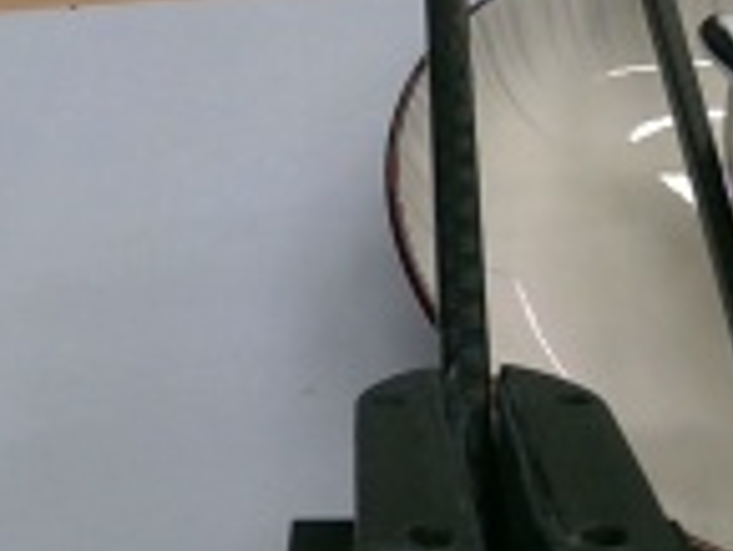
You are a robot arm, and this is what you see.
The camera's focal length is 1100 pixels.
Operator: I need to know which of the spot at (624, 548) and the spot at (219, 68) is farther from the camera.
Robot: The spot at (219, 68) is further away.
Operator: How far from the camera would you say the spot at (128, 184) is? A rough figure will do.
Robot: The depth is 25cm.
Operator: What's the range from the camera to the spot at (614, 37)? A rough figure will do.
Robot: I'd estimate 26cm.
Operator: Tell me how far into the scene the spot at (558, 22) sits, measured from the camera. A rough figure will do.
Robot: Its depth is about 26cm.
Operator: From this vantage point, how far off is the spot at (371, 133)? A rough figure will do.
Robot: About 27cm.
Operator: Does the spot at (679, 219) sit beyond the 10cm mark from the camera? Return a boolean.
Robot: True
